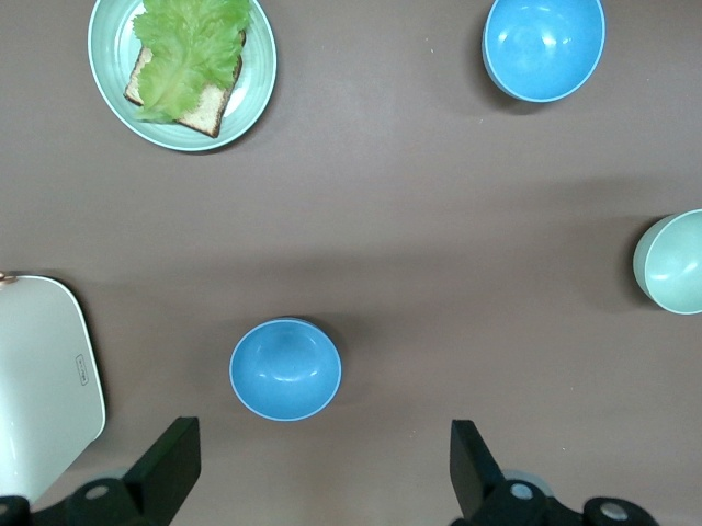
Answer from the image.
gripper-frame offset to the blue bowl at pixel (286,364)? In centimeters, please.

8.0 centimeters to the left; 10.0 centimeters down; 38.9 centimeters forward.

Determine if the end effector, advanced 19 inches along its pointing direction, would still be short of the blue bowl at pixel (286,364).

No.

